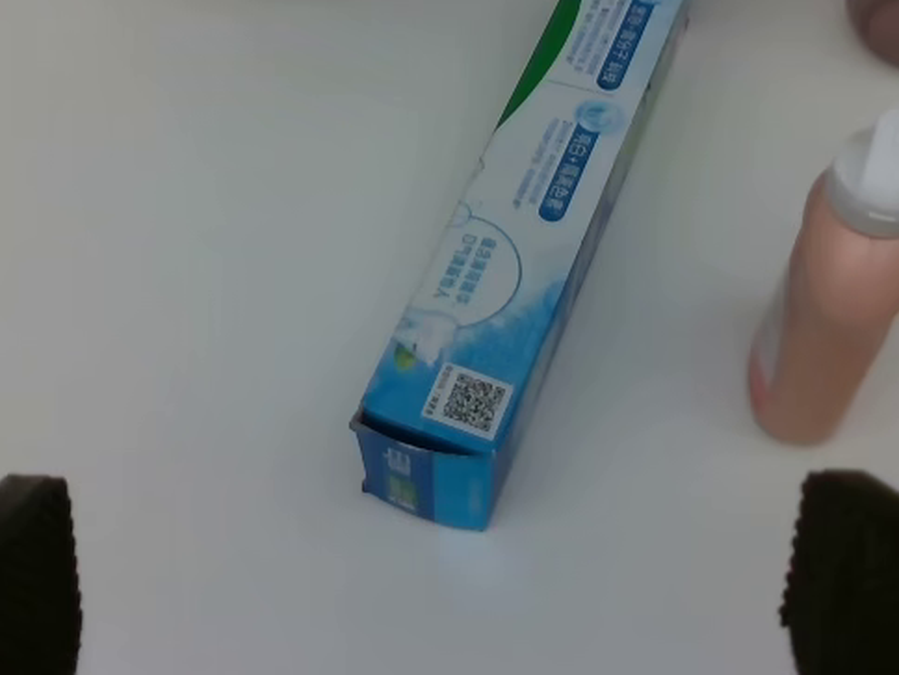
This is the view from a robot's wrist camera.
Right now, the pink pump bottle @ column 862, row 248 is 20.5 cm from the gripper tips.
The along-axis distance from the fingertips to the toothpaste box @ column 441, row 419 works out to 16.4 cm.
